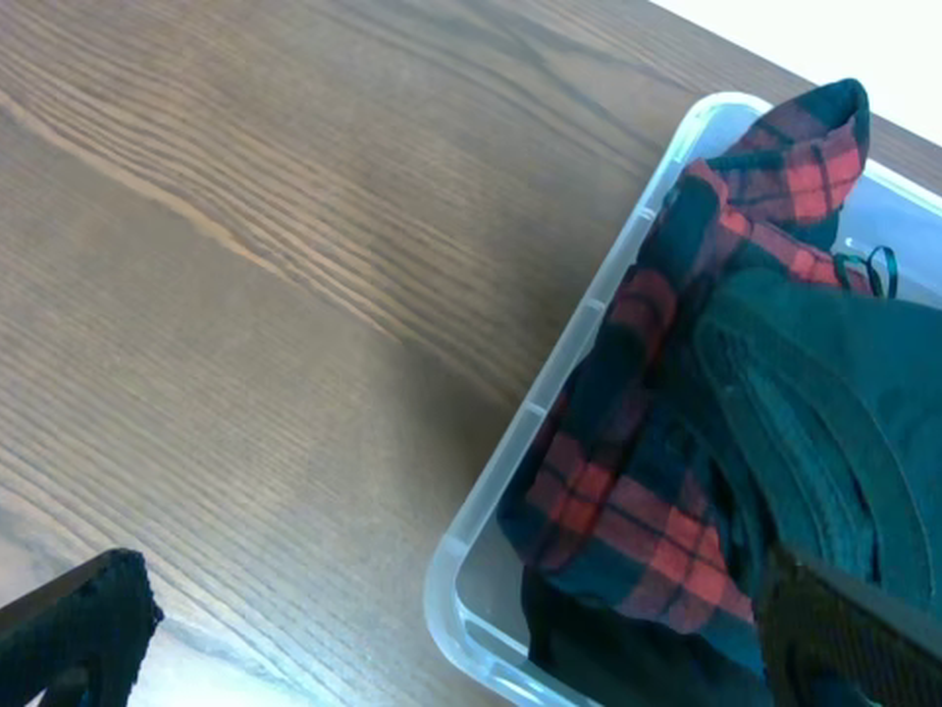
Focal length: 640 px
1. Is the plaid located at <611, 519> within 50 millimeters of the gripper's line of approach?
No.
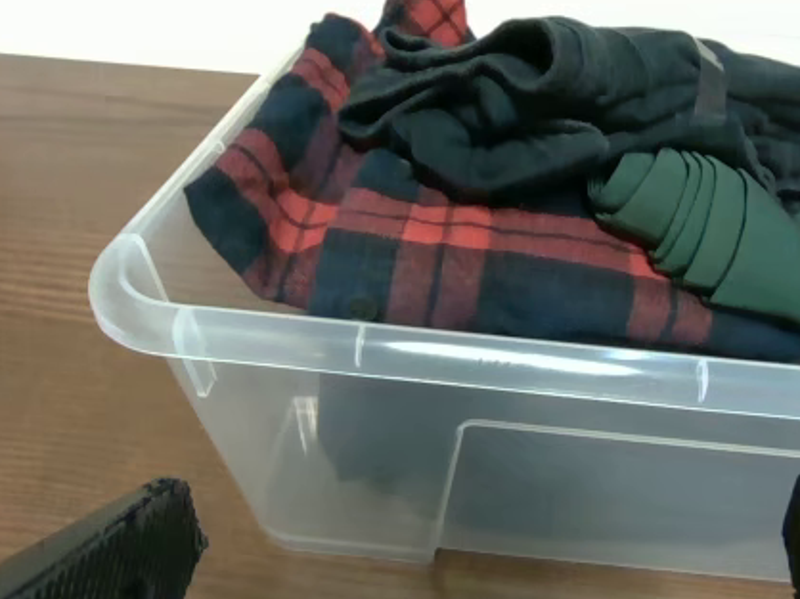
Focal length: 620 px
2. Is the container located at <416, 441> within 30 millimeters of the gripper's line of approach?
No.
